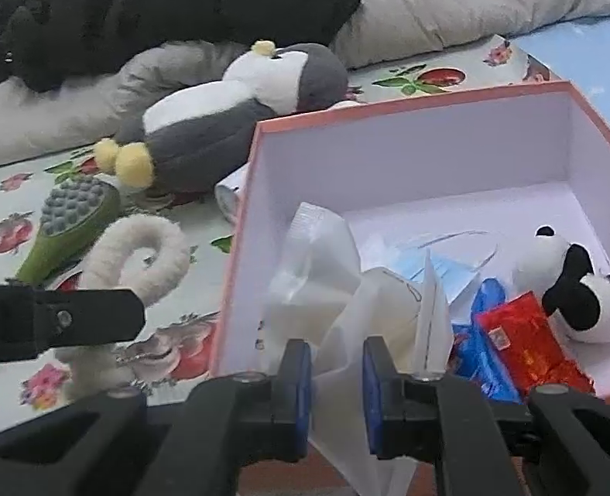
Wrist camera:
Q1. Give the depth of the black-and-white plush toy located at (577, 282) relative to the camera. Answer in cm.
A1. 38.8 centimetres

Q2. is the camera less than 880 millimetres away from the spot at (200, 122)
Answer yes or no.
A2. Yes

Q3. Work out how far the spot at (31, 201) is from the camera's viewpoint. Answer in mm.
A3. 744 millimetres

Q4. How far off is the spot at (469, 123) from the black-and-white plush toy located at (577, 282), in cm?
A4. 20.8 centimetres

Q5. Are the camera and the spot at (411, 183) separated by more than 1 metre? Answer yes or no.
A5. No

